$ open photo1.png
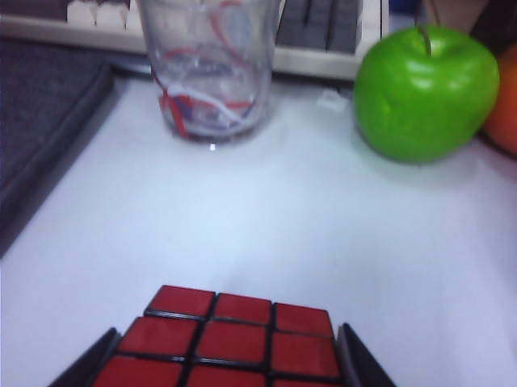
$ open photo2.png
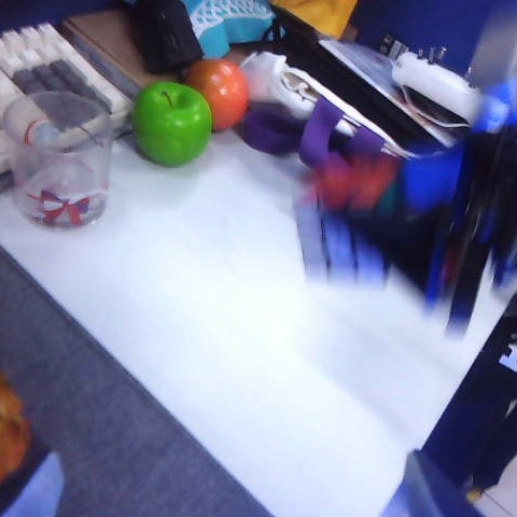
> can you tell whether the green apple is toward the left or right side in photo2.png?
left
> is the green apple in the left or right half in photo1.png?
right
